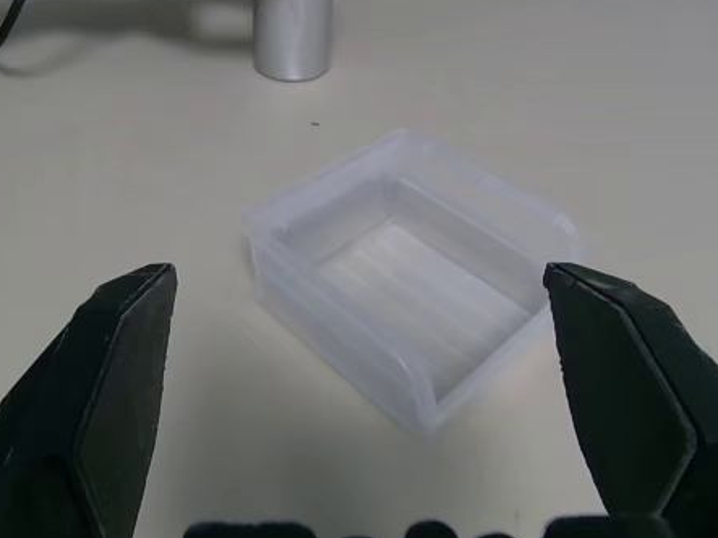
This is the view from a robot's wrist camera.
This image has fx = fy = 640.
- Estimate, in the real 3D scene, the distance from the spot at (67,498) to the spot at (120,239). (Unit: mm) Number only.
= 257
- Straight-line distance, the spot at (279,464) to the spot at (383,221) in mm? Number only.
= 142
- What distance separates the spot at (671,396) from the camera in mm? Number only.
= 88
- the spot at (383,221) further from lens than the spot at (88,122)
= no
- How much farther from the camera is the spot at (279,464) than the spot at (67,498) in mm? Number only.
= 153
- What depth would a depth sensor at the camera report for the spot at (120,239) in mm? Number only.
= 315
- Distance of the spot at (192,99) from the lens in mm? Number only.
= 431
